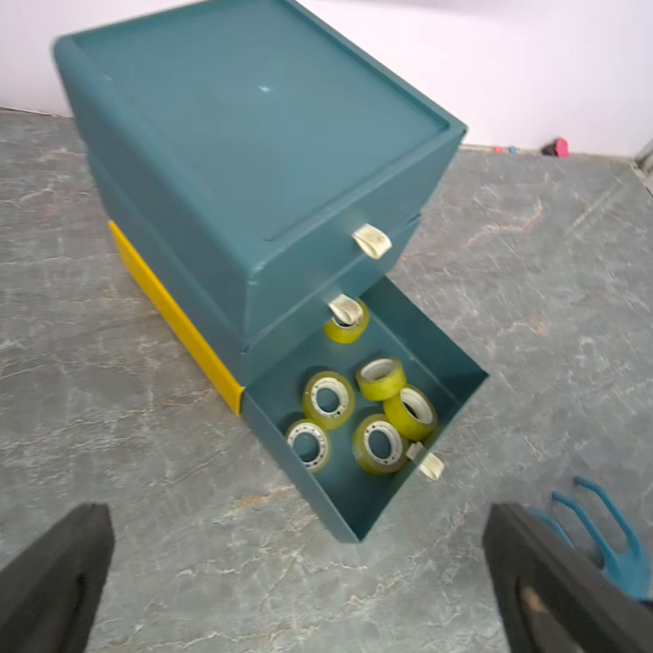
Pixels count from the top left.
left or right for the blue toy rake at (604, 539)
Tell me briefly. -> Right, as far as I can tell.
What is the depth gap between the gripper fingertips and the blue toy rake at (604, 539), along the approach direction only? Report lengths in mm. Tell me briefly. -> Something like 155 mm.
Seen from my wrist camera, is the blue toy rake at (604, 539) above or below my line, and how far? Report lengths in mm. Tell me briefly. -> Around 238 mm down, I think.
